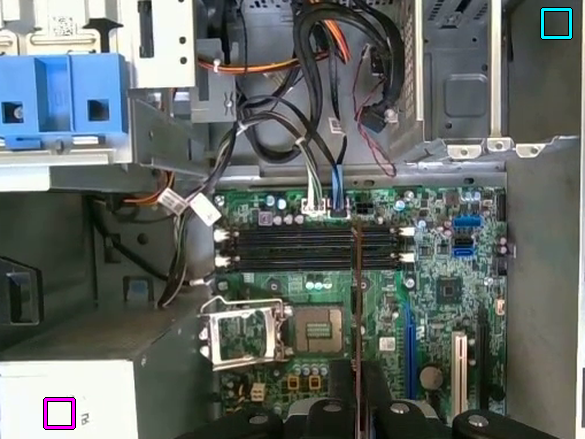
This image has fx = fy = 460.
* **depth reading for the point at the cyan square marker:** 10.6 in
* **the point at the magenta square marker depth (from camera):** 10.0 in
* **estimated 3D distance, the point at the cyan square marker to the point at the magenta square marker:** 14.5 in
